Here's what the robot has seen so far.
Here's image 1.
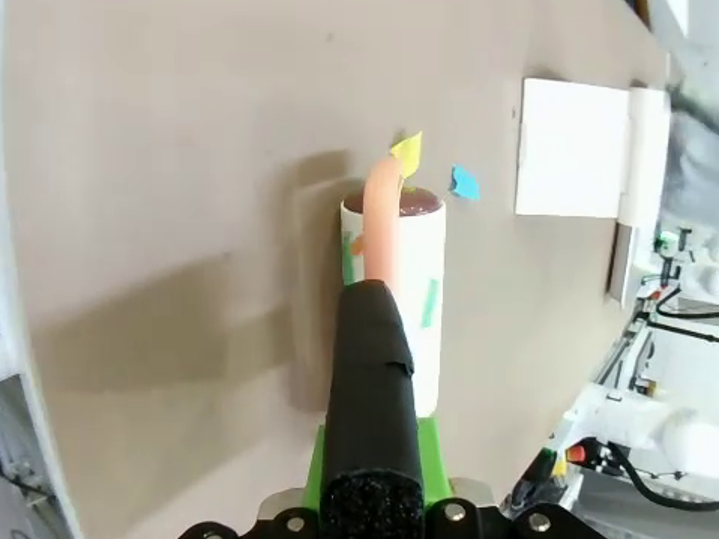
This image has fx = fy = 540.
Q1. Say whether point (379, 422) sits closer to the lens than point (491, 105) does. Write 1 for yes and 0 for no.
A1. 1

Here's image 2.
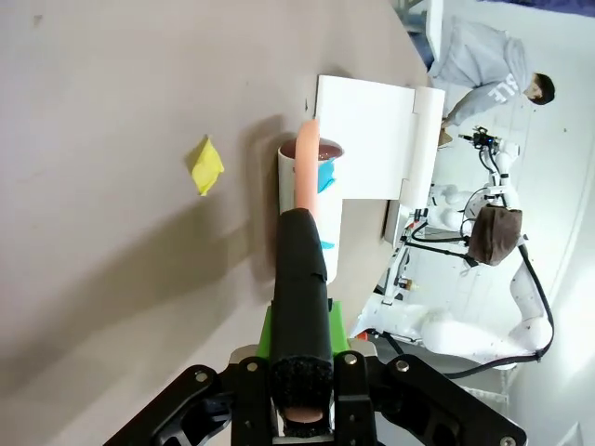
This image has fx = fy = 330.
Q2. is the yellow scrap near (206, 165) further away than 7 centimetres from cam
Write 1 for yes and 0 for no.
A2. 1

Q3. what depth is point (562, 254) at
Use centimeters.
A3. approx. 316.9 centimetres

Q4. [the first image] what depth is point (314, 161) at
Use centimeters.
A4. approx. 21.6 centimetres

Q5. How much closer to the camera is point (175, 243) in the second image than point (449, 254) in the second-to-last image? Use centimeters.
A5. 17.7 centimetres

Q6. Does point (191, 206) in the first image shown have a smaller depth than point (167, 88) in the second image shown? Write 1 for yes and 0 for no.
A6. 0

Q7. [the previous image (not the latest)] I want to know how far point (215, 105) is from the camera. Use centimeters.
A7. approx. 17.2 centimetres

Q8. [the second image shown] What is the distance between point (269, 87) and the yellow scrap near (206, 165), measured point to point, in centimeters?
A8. approx. 6.8 centimetres

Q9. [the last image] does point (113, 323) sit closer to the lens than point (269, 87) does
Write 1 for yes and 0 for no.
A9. 1

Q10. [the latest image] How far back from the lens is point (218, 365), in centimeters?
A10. approx. 21.0 centimetres

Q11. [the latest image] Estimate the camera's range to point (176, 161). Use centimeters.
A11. approx. 13.7 centimetres

